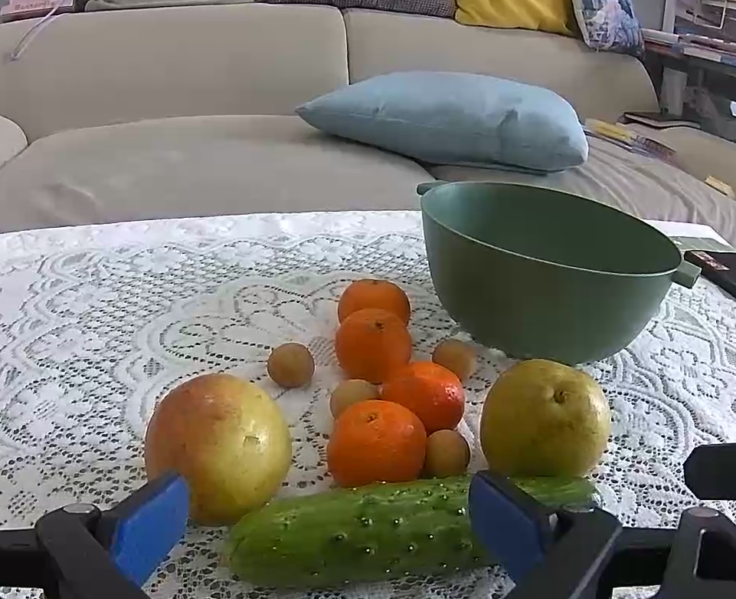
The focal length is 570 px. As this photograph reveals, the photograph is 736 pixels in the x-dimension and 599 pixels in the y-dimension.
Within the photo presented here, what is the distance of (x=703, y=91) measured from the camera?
1.563m

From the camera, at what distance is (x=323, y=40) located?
126.4 cm

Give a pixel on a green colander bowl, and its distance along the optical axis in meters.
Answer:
[547,270], 0.317 meters

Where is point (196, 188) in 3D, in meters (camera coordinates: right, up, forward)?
(-0.209, 0.139, 0.675)

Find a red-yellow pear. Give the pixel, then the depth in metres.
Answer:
[221, 446], 0.211 metres

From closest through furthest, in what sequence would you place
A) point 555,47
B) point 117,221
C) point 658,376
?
point 658,376 → point 117,221 → point 555,47

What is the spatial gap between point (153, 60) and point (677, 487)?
127.0cm

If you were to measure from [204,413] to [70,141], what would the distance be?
2.947 ft

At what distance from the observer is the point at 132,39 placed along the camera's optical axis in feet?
3.721

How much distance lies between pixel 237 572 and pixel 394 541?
0.201 feet

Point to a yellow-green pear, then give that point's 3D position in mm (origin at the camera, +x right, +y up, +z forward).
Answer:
[544,419], at (77, -51, 235)

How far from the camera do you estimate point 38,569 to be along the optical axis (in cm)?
7.8

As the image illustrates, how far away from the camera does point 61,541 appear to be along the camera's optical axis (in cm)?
7.7

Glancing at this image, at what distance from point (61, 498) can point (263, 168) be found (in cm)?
58.3

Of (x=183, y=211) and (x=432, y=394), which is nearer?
(x=432, y=394)

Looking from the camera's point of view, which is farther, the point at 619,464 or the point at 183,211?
the point at 183,211

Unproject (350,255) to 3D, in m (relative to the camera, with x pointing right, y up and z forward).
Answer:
(-0.016, 0.040, 0.518)

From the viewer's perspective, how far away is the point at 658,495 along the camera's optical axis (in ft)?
0.884

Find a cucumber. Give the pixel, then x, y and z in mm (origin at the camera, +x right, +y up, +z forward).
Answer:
(378,534), at (5, -87, 199)

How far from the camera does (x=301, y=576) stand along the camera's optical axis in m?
0.194

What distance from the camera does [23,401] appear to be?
0.948ft
